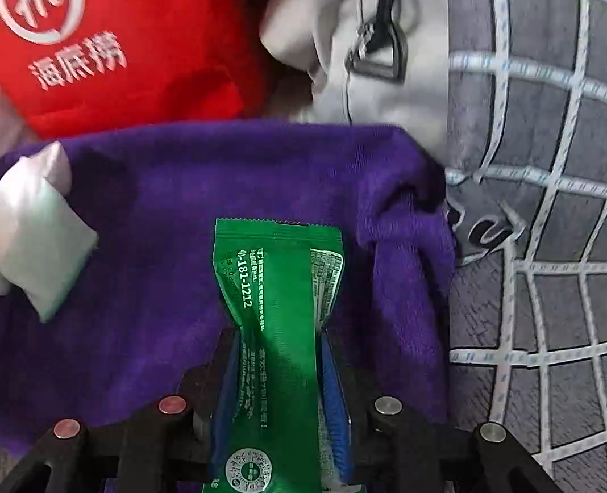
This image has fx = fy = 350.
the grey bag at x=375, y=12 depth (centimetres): 15
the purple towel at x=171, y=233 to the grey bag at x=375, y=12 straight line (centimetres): 17
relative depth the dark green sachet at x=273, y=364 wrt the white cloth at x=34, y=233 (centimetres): -6
